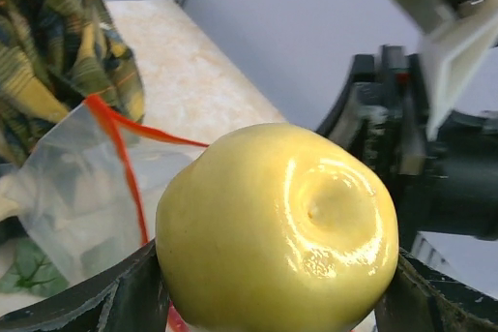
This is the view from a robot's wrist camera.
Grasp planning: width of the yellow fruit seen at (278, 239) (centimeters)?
7.1

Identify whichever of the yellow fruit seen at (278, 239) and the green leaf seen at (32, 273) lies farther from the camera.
green leaf

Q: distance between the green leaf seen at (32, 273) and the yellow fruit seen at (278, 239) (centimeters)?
34.9

